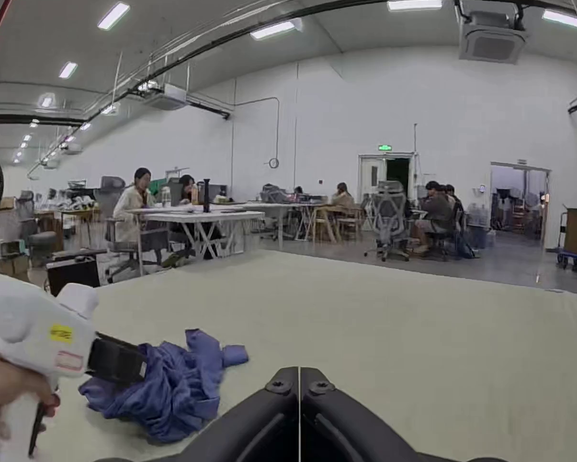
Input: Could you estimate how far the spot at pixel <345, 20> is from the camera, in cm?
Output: Maybe 529.3 cm.
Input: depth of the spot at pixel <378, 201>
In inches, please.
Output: Approximately 147.5 in.
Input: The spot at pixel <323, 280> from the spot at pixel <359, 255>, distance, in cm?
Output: ~316.4 cm
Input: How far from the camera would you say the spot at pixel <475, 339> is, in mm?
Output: Roughly 579 mm from the viewpoint.
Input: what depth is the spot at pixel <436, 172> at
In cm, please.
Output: The spot at pixel <436, 172> sits about 613.7 cm away.
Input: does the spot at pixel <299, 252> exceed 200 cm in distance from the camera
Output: yes
